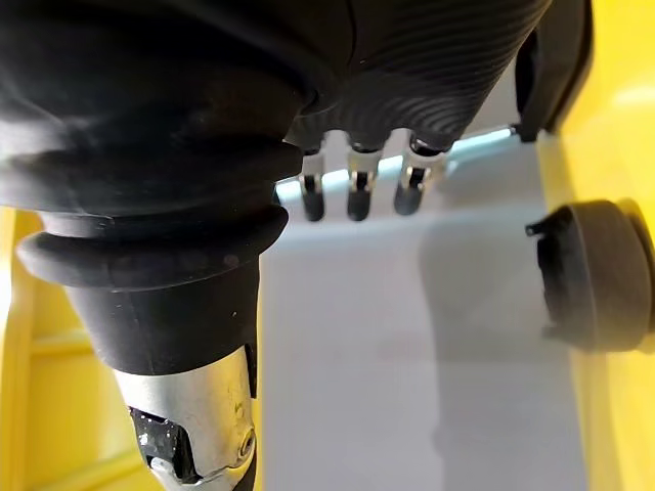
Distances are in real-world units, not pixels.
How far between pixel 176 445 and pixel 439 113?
0.364 feet

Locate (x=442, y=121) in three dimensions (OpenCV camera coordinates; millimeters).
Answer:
(35, -39, 88)

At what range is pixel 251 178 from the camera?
60mm

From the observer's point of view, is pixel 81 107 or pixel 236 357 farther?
pixel 236 357

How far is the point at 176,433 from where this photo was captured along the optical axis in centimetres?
7.9

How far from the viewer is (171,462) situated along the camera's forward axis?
0.262ft

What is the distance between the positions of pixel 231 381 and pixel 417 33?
0.294ft

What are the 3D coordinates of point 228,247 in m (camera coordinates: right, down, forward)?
(-0.018, -0.002, 0.063)

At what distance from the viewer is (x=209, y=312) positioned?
0.071m

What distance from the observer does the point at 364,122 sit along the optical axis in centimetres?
9.1

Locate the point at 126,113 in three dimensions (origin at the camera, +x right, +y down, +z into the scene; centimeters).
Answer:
(-2.8, -2.1, 4.5)

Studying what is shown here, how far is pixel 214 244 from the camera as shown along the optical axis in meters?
0.061

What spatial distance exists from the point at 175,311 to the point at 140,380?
0.024 meters

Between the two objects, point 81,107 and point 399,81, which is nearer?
point 81,107

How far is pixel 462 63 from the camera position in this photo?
0.068 meters

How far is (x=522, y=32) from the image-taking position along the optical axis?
0.211 feet

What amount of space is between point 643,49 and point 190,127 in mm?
304

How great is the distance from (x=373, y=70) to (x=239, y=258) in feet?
0.169

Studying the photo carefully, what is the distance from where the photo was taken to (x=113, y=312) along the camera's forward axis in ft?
0.217

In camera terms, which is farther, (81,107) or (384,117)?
(384,117)

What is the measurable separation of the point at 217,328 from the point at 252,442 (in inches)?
1.77
